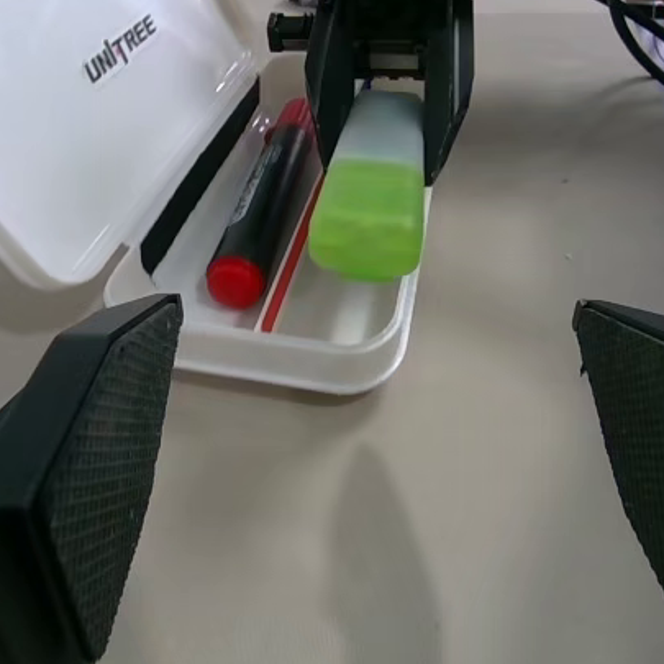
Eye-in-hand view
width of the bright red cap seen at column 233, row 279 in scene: 1.8cm.
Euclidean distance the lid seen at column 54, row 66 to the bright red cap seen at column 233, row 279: 8.1cm.
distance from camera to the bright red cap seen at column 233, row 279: 20.3cm.
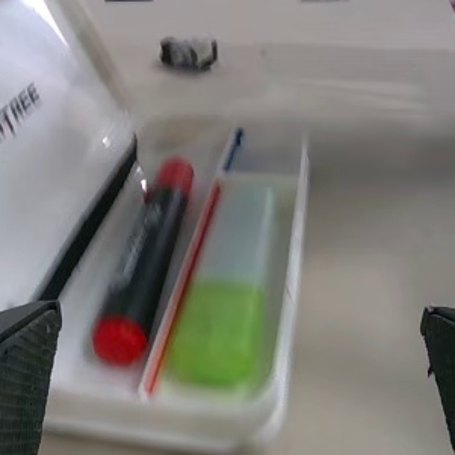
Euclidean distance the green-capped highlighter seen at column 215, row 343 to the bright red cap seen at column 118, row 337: 3.1cm.
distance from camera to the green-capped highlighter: 18.4cm.
